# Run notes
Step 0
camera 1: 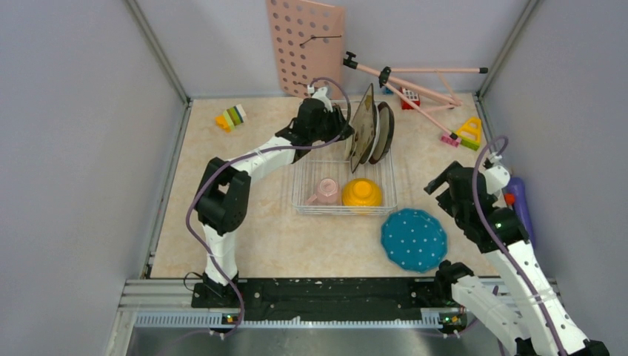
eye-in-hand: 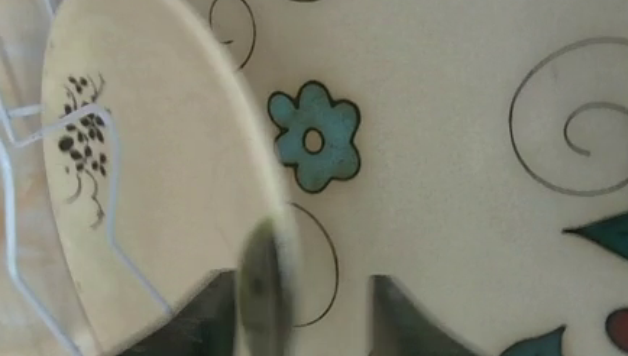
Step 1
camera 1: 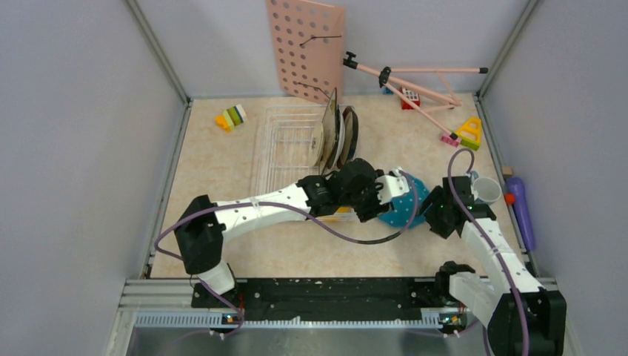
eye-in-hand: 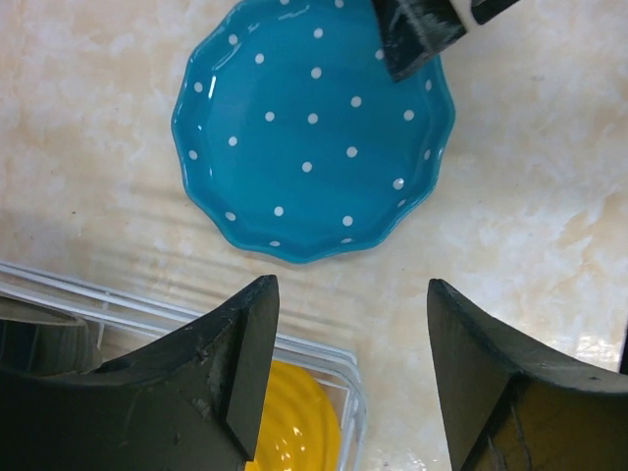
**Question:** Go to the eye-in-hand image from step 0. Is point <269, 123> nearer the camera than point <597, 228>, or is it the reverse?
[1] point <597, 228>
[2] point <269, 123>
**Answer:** [1]

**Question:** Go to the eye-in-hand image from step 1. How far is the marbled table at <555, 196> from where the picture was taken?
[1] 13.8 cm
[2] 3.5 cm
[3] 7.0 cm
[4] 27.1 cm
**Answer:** [4]

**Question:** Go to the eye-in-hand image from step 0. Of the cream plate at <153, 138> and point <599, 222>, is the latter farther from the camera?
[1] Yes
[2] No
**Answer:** [2]

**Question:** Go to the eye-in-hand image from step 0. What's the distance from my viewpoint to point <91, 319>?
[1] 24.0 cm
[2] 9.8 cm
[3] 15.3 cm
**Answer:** [1]

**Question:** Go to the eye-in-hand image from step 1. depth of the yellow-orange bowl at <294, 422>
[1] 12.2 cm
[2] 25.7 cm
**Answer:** [2]

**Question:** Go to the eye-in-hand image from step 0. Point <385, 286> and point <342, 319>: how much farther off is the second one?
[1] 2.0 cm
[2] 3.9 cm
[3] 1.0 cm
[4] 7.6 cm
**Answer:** [4]

